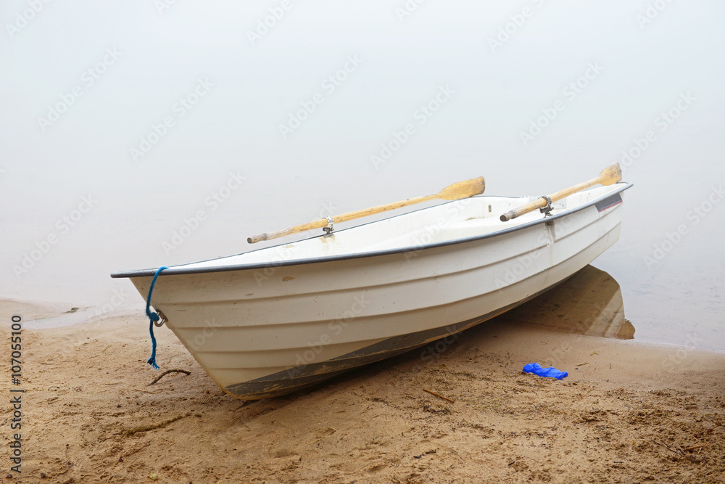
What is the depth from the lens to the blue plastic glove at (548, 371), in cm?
327.9
